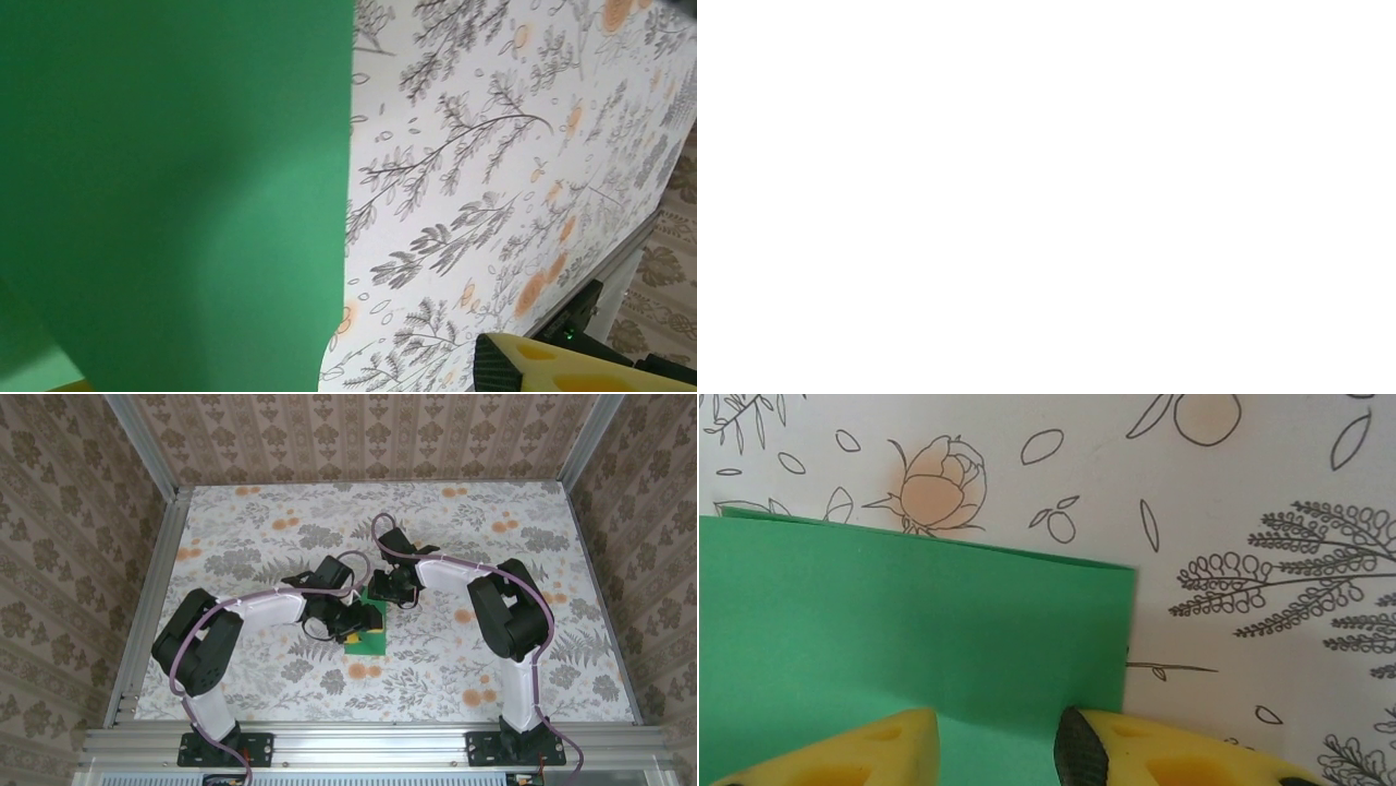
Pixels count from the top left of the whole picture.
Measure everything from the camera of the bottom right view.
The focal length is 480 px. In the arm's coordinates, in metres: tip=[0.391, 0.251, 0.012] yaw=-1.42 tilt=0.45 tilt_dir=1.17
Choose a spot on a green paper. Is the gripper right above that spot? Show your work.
Green paper: at (914, 618)
Going straight down, the gripper lands at: (1012, 724)
Error right in the image ≈ -0.020 m
Error up in the image ≈ 0.019 m
Image right, in the arm's axes = (cos(yaw), sin(yaw)) = (cos(-1.42), sin(-1.42)) = (0.150, -0.989)
Image up, in the arm's axes = (-sin(yaw), cos(yaw)) = (0.989, 0.150)
Move = error right × image right + error up × image up = -0.020 × (0.150, -0.989) + 0.019 × (0.989, 0.150) = (0.016, 0.023) m
Goal = tip + move = (0.391, 0.251) + (0.016, 0.023) = (0.407, 0.274) m
Distance to move = √(0.016² + 0.023²) = 0.028 m
Lined up (within 0.02 m)? 0.028 ≥ 0.02, so no
